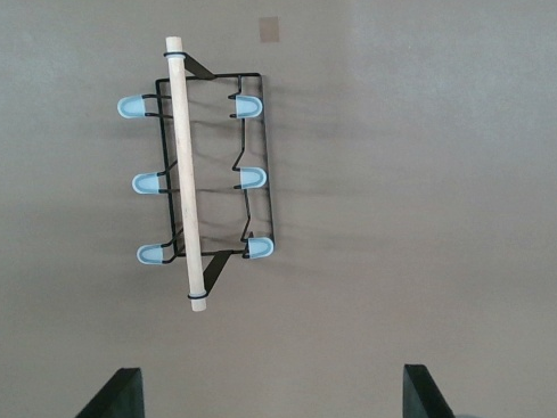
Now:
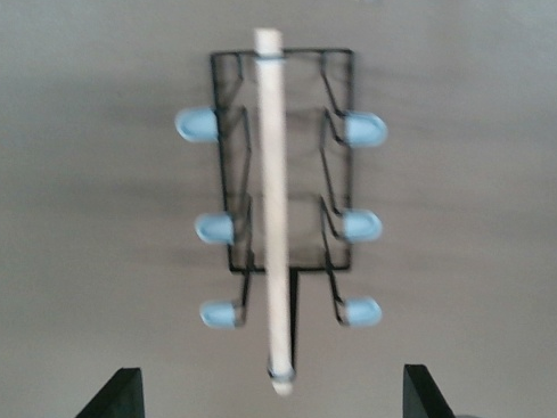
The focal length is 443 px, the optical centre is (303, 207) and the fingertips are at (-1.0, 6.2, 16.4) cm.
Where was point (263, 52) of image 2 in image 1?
[170, 51]
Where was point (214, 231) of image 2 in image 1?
[145, 186]
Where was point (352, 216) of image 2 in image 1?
[246, 170]
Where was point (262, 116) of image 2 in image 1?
[172, 94]
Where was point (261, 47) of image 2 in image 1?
[168, 48]
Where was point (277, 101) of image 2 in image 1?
[179, 81]
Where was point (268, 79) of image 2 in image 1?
[172, 67]
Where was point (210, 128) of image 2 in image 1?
[141, 108]
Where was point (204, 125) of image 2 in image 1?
[137, 107]
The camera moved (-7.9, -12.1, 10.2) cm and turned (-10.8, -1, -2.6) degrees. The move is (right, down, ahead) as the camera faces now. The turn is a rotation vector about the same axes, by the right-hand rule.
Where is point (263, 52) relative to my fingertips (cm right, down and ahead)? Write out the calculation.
In image 1: (170, 51)
Lens distortion: small
With the camera's turn undone = (170, 51) rotated by (10.8, 1, 2.6) degrees = (176, -56)
Disparity in y = -56 - 52 = -108 px
Pixels from centre = -56 - 207 = -263 px
Depth = (focal length * move down - pixels from centre * move ahead) / disparity = (443 * (-12.1) - (-263) * 10.2) / (-108) = (-5360.3 - (-2682.6)) / (-108) = -2677.7 / (-108) = 24.8 cm
Right of the camera = (x - centre x) * depth / focal length = (263 - 303) * 24.8 / 443 = -2.2 cm
Down from the camera = (y - centre y) * depth / focal length = (52 - 207) * 24.8 / 443 = -8.7 cm
From the fingertips = (right, down, depth) - fingertips = (-2.2, -8.7, 24.8) - (-1.0, 6.2, 16.4) = (-1.2, -14.9, 8.4) cm
Would closing now pinch that exact spot? no
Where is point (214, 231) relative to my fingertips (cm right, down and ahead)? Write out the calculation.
In image 1: (145, 186)
Lens distortion: small
With the camera's turn undone = (145, 186) rotated by (10.8, 1, 2.6) degrees = (152, 94)
Disparity in y = 94 - 231 = -137 px
Pixels from centre = 94 - 207 = -113 px
Depth = (focal length * move down - pixels from centre * move ahead) / disparity = (443 * (-12.1) - (-113) * 10.2) / (-137) = (-5360.3 - (-1152.6)) / (-137) = -4207.7 / (-137) = 30.7 cm
Right of the camera = (x - centre x) * depth / focal length = (214 - 303) * 30.7 / 443 = -6.2 cm
Down from the camera = (y - centre y) * depth / focal length = (231 - 207) * 30.7 / 443 = 1.7 cm
From the fingertips = (right, down, depth) - fingertips = (-6.2, 1.7, 30.7) - (-1.0, 6.2, 16.4) = (-5.2, -4.5, 14.3) cm
Would closing now pinch that exact spot? no
